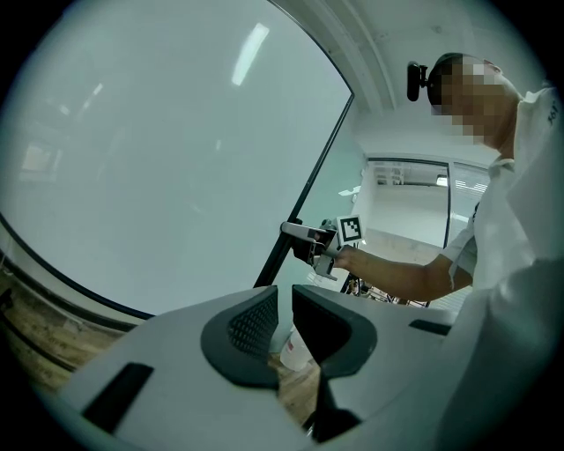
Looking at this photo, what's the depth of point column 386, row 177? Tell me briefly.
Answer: The camera is separated from point column 386, row 177 by 2284 mm.
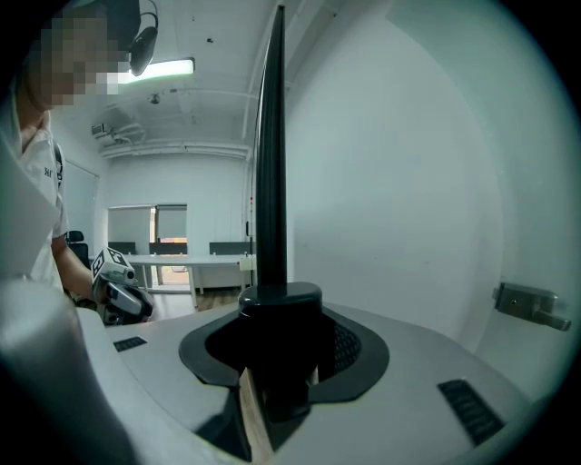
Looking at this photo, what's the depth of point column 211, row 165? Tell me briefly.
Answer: The camera is separated from point column 211, row 165 by 2220 mm.
